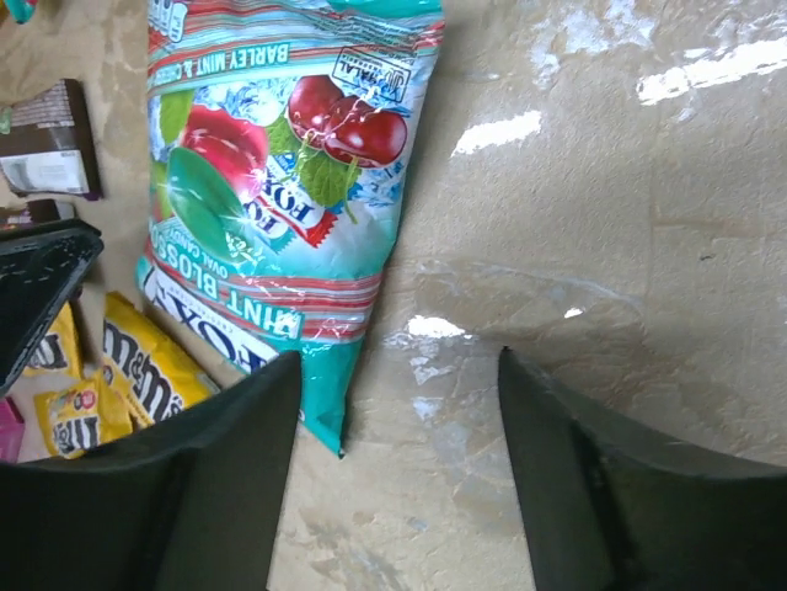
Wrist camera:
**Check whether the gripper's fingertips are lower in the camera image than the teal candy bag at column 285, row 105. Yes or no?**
yes

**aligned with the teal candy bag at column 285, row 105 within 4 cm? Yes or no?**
no

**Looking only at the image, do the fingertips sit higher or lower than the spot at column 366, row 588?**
higher

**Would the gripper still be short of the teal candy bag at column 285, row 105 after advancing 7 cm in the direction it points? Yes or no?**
no

